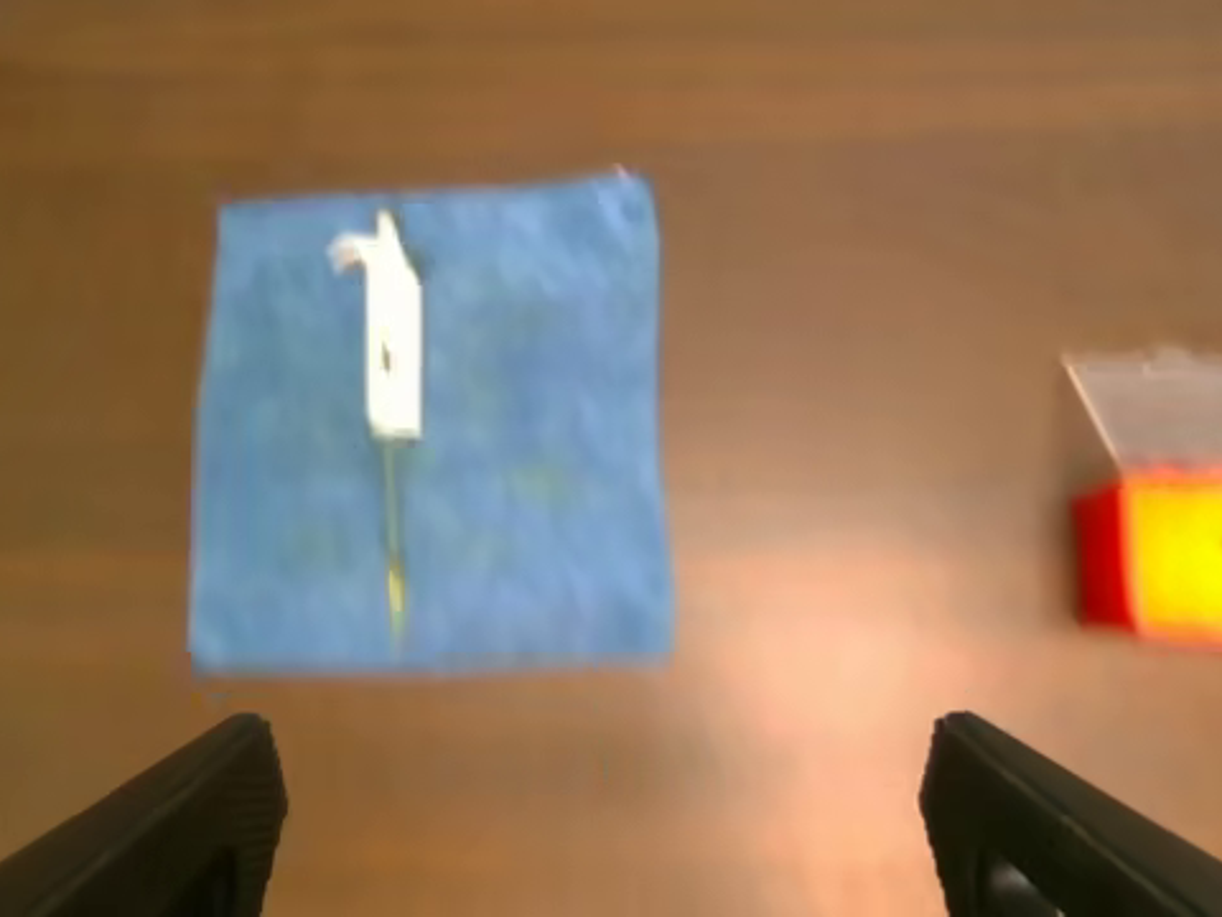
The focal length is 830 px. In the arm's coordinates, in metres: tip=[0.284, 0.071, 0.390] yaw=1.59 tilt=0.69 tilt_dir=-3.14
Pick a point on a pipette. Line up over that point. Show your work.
Pipette: at (390, 345)
Spot straight below the gripper: (615, 670)
Gap right in the picture ~ -0.141 m
Gap up in the picture ~ 0.192 m
Picture right, in the arm's axes = (cos(yaw), sin(yaw)) = (cos(1.59), sin(1.59)) = (-0.019, 1.000)
Picture up, in the arm's axes = (-sin(yaw), cos(yaw)) = (-1.000, -0.019)
Move = gap right * picture right + gap up * picture up = -0.141 * (-0.019, 1.000) + 0.192 * (-1.000, -0.019) = (-0.189, -0.145) m
Target = tip + move = (0.284, 0.071) + (-0.189, -0.145) = (0.095, -0.074) m
Distance to move = sqrt((-0.189)**2 + (-0.145)**2) = 0.238 m
Lined up before moving (within 0.02 m)? 0.238 >= 0.02, so no
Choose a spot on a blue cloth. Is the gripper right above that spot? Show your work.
Blue cloth: at (525, 459)
Spot straight below the gripper: (615, 670)
Gap right in the picture ~ -0.058 m
Gap up in the picture ~ 0.125 m
Picture right, in the arm's axes = (cos(yaw), sin(yaw)) = (cos(1.59), sin(1.59)) = (-0.019, 1.000)
Picture up, in the arm's axes = (-sin(yaw), cos(yaw)) = (-1.000, -0.019)
Move = gap right * picture right + gap up * picture up = -0.058 * (-0.019, 1.000) + 0.125 * (-1.000, -0.019) = (-0.124, -0.060) m
Target = tip + move = (0.284, 0.071) + (-0.124, -0.060) = (0.160, 0.011) m
Distance to move = sqrt((-0.124)**2 + (-0.060)**2) = 0.138 m
Lined up (within 0.02 m)? 0.138 >= 0.02, so no
